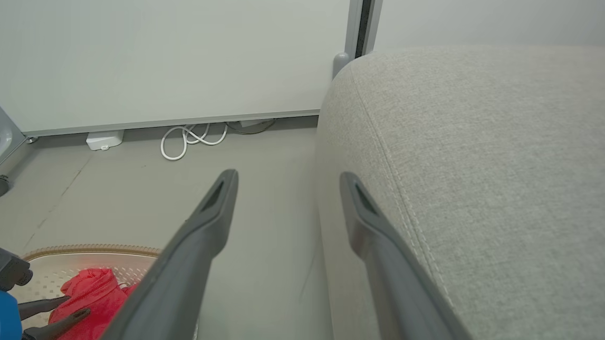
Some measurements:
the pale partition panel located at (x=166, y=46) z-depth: 57 cm
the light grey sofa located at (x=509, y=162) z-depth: 19 cm
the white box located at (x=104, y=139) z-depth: 73 cm
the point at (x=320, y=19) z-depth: 58 cm
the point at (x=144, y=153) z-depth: 73 cm
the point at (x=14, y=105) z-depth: 62 cm
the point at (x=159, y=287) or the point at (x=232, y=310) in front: the point at (x=159, y=287)
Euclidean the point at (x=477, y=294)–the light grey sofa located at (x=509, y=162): 10 cm
